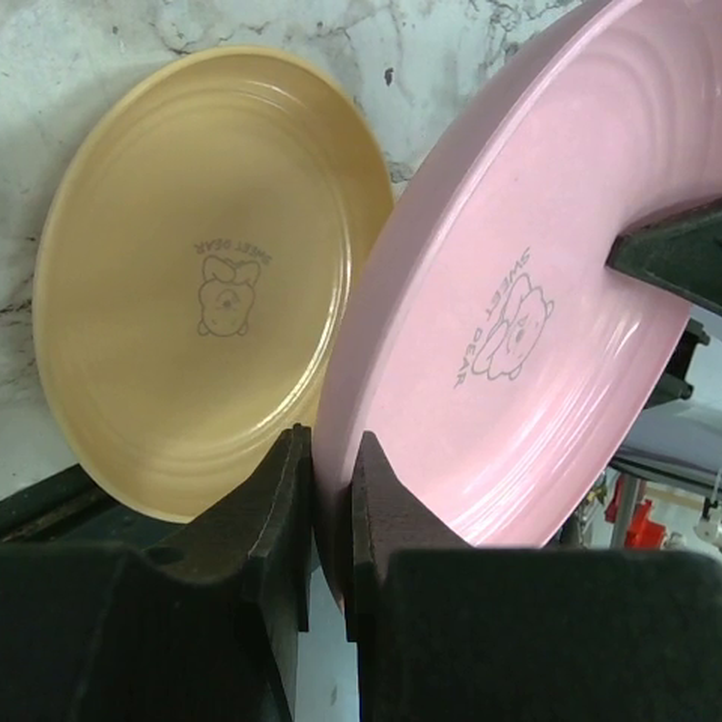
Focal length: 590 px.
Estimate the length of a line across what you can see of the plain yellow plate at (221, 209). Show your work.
Actual size ≈ 18.1 cm
Opposite edges: (114, 495), (279, 52)
Size in the image = √((279 - 114)² + (495 - 52)²) = 473 px
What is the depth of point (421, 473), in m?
0.18
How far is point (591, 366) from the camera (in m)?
0.24
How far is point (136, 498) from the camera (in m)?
0.23
